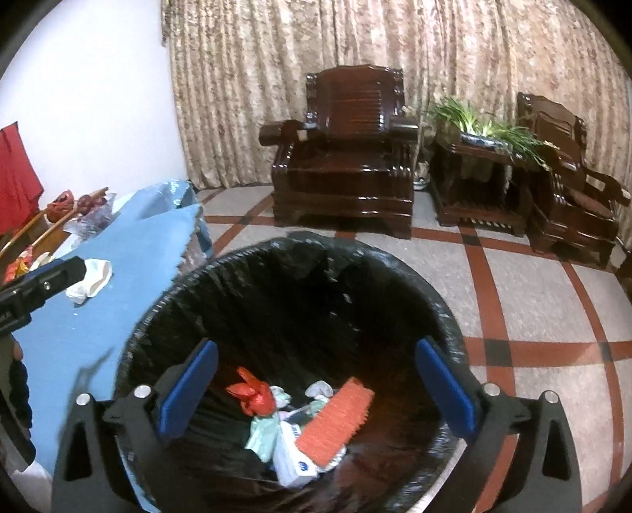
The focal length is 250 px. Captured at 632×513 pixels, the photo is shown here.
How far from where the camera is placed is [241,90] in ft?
5.914

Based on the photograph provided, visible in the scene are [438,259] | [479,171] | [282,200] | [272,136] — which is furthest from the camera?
[479,171]

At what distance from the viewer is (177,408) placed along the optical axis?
6.2 cm

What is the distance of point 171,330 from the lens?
0.830 ft

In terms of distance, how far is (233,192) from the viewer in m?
2.235

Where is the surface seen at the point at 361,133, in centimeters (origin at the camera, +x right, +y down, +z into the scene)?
(31.4, -85.9, 153.9)

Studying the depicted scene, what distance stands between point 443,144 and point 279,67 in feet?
4.863

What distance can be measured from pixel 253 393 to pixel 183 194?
100.5 centimetres

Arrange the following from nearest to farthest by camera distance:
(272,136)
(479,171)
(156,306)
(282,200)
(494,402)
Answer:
1. (494,402)
2. (156,306)
3. (272,136)
4. (282,200)
5. (479,171)

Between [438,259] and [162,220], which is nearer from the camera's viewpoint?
[162,220]

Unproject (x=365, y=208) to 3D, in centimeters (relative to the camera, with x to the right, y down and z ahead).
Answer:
(25.4, -25.0, 124.4)

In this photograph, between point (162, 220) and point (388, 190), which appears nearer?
point (162, 220)

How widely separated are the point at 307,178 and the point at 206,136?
1.619 meters

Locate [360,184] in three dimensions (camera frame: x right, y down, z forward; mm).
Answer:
(223, -363, 1196)

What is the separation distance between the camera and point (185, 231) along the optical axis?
474 millimetres

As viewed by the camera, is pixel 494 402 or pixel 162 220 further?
pixel 162 220

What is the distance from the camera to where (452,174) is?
1165 millimetres

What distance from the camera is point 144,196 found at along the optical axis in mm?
863

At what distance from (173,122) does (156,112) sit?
27.7 cm

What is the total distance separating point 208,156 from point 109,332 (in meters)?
2.476

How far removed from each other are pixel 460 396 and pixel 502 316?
988 millimetres

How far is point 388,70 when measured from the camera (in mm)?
1287

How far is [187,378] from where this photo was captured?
0.073 metres
